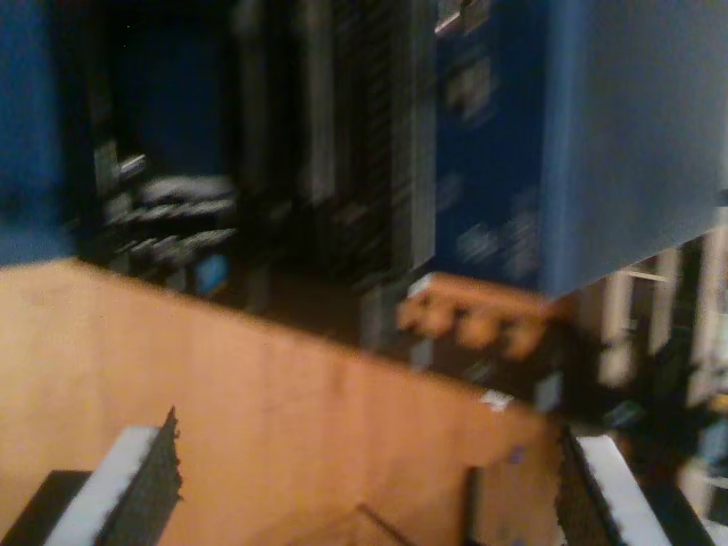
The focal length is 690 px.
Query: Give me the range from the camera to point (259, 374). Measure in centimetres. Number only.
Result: 50.6
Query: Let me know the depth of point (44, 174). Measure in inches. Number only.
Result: 12.2
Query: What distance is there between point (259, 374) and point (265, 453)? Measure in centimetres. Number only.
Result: 6.6
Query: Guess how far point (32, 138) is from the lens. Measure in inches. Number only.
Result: 11.9
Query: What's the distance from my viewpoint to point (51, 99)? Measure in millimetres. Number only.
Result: 306
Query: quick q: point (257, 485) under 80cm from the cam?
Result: Yes.
